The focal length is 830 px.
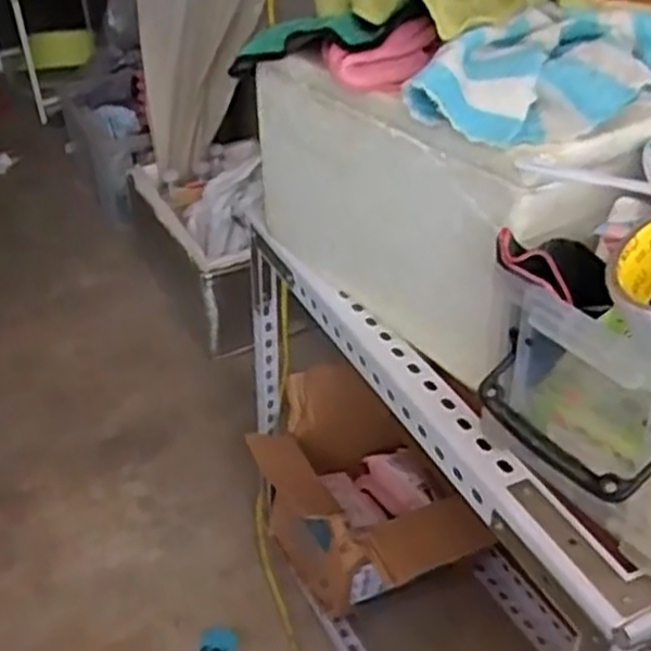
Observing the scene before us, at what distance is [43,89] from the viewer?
2.52m

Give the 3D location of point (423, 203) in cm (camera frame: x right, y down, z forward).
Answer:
(7.5, -9.4, 65.2)

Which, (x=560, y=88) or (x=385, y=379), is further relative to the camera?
(x=385, y=379)

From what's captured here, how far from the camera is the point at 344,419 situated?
115.5 centimetres

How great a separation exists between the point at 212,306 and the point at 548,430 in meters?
1.03

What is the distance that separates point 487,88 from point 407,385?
0.25 m

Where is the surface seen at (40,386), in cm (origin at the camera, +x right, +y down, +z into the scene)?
(-55.3, 11.9, 157.5)

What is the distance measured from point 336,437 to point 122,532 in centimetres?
34.6

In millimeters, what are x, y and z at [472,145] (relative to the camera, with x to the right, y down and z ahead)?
(97, -119, 563)

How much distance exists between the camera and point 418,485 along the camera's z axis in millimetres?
1123

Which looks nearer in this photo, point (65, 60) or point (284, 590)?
point (284, 590)

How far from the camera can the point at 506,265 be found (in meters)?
0.54

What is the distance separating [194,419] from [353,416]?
30.9 cm

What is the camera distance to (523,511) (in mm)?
581

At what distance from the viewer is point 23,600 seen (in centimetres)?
112.0

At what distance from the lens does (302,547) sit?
1109mm

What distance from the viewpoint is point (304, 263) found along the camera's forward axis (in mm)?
858

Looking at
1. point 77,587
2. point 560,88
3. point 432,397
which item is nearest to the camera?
point 560,88

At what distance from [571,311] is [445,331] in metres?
0.16

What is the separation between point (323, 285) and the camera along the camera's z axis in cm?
82.4

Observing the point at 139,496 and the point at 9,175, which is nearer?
the point at 139,496

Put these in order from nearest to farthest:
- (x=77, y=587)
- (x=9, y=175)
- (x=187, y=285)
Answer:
(x=77, y=587) → (x=187, y=285) → (x=9, y=175)

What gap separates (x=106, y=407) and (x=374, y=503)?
0.65 meters
